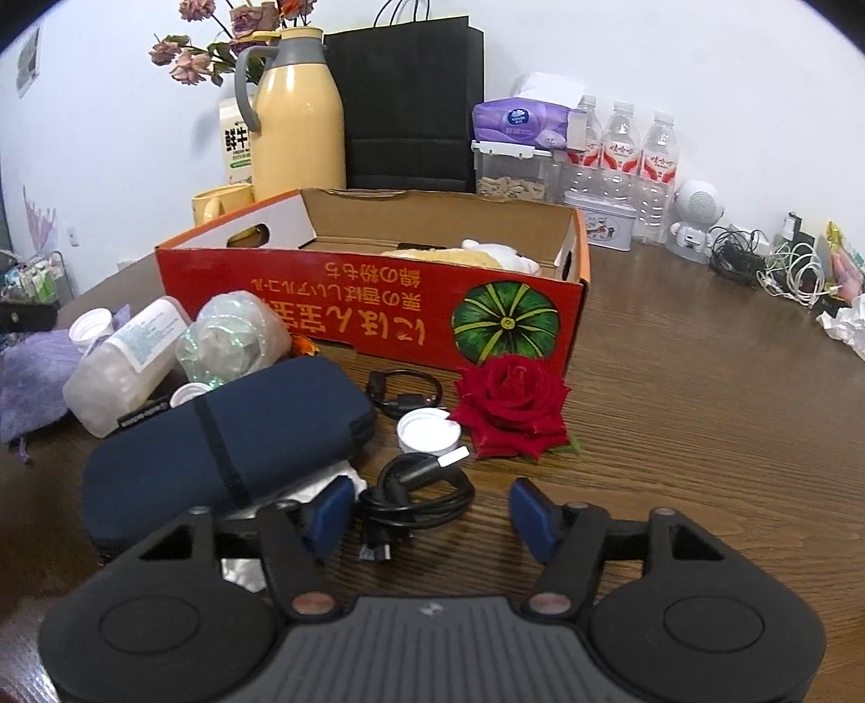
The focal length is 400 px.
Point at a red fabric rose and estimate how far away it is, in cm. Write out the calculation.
Position in the image: (512, 401)
Opposite edges: (458, 404), (561, 408)
Size in the image = √((561 - 458)² + (408 - 404)²) = 103 px
True size ≈ 4.9 cm
Depth = focal length · true size / size in the image = 400 · 4.9 / 103 = 19.0 cm
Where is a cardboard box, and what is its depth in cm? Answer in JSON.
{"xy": [319, 269], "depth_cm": 22.4}
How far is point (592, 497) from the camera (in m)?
0.170
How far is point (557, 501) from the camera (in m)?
0.169
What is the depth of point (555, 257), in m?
0.392
